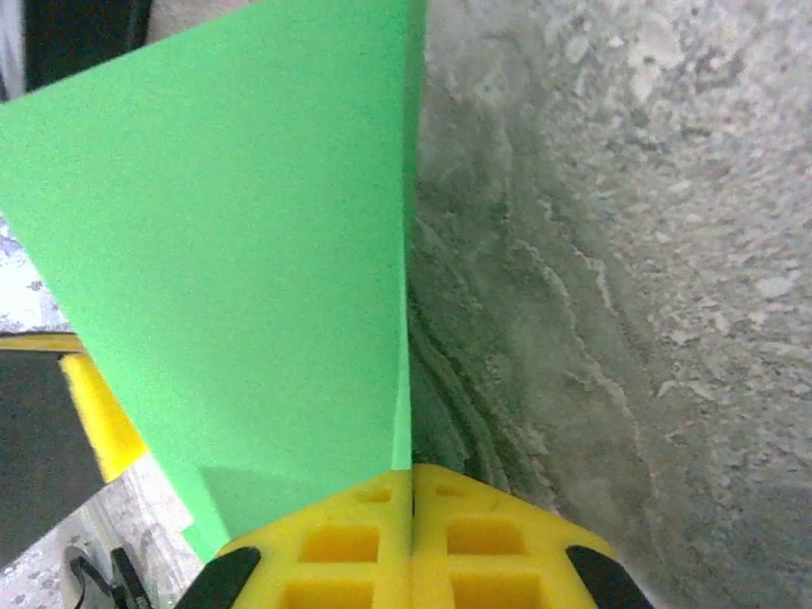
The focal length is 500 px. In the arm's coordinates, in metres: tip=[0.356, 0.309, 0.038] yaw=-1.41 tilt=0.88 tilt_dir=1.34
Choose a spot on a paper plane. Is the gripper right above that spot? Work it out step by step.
Paper plane: pixel (253, 253)
Going straight down, the gripper lands at: (482, 459)
Gap right in the image ≈ -0.024 m
Gap up in the image ≈ 0.045 m
Image right, in the arm's axes = (cos(yaw), sin(yaw)) = (cos(-1.41), sin(-1.41)) = (0.160, -0.987)
Image up, in the arm's axes = (-sin(yaw), cos(yaw)) = (0.987, 0.160)
Move = gap right × image right + gap up × image up = -0.024 × (0.160, -0.987) + 0.045 × (0.987, 0.160) = (0.041, 0.031) m
Goal = tip + move = (0.356, 0.309) + (0.041, 0.031) = (0.397, 0.340) m
Distance to move = √(0.041² + 0.031²) = 0.051 m
Lined up (within 0.02 m)? 0.051 ≥ 0.02, so no
